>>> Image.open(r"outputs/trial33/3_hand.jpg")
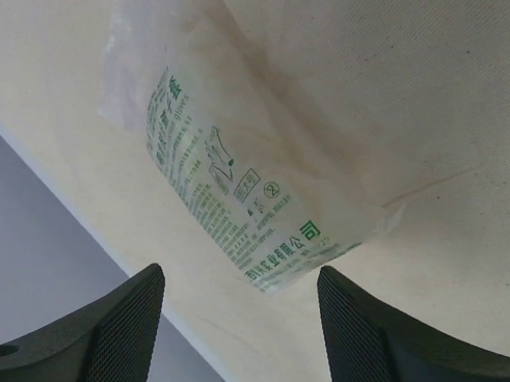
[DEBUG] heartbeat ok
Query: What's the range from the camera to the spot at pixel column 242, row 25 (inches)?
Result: Around 4.9 inches
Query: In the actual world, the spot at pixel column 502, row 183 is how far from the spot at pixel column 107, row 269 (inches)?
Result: Around 14.6 inches
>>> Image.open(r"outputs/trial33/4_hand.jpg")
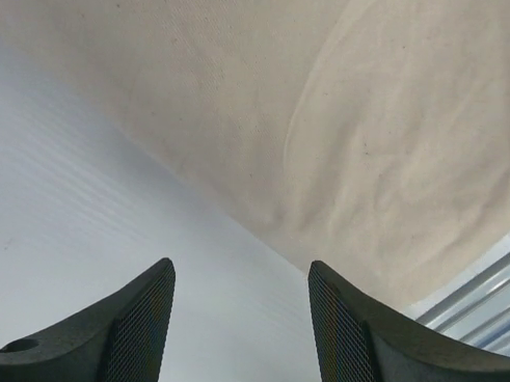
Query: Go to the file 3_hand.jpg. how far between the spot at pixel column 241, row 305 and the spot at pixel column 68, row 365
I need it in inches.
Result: Around 8.2 inches
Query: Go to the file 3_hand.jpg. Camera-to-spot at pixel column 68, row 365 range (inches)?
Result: Around 2.6 inches
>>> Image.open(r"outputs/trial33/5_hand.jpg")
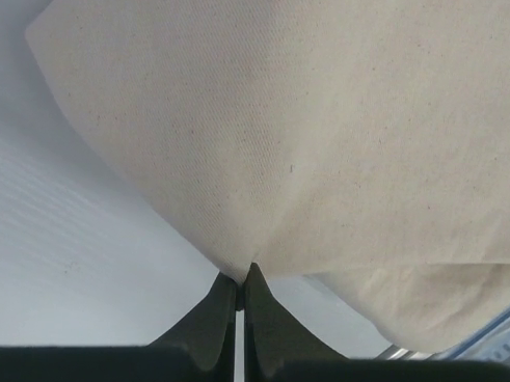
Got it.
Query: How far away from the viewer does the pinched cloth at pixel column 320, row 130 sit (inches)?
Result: Around 5.8 inches
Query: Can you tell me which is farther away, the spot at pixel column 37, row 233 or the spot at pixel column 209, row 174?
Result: The spot at pixel column 37, row 233
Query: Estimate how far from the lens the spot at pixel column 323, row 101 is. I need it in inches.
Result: Around 5.6 inches
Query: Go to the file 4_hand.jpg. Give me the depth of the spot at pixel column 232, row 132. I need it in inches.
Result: Around 8.0 inches
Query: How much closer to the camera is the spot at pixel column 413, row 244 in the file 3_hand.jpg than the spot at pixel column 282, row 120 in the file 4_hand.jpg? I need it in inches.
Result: 2.3 inches
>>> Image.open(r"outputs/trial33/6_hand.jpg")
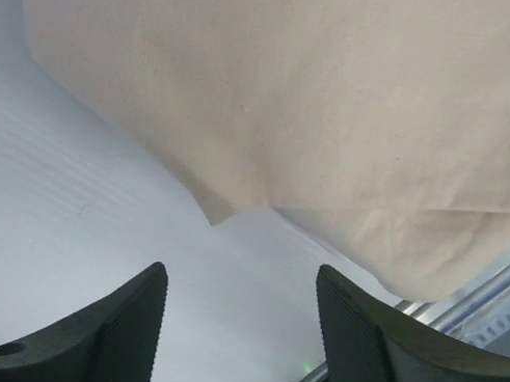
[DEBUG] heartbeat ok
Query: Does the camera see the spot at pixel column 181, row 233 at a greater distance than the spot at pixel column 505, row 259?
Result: Nope
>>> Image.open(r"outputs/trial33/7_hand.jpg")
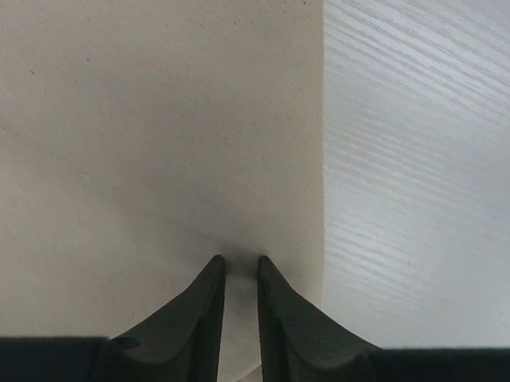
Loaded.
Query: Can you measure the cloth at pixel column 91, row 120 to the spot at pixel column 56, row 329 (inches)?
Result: Around 3.7 inches
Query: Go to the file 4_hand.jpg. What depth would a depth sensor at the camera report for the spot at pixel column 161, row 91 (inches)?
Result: Around 7.5 inches
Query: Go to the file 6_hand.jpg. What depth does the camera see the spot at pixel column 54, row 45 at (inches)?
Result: Around 7.0 inches
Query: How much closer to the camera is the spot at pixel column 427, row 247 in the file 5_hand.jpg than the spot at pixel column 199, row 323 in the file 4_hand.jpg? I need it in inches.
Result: 3.3 inches
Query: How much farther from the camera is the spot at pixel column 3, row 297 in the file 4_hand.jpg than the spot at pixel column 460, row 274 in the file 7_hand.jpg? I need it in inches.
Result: 1.2 inches
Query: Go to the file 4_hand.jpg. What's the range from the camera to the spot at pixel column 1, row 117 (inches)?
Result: Around 7.2 inches
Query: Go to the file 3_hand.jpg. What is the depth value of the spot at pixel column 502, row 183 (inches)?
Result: Around 4.5 inches
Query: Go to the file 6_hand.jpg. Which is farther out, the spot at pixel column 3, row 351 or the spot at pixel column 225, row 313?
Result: The spot at pixel column 225, row 313
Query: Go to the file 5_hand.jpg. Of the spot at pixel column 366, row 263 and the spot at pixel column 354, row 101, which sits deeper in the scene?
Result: The spot at pixel column 366, row 263
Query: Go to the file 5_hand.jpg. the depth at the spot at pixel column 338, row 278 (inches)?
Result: Around 7.1 inches
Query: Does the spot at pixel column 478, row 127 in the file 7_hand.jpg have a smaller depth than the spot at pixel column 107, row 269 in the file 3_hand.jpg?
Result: Yep
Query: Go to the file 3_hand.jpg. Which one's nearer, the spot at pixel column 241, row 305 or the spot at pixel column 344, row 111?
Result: The spot at pixel column 344, row 111
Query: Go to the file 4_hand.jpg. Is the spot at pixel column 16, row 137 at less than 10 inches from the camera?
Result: Yep
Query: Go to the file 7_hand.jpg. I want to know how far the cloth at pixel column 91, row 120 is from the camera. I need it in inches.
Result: Around 6.3 inches
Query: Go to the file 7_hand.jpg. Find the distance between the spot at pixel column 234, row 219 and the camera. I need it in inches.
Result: Around 6.7 inches
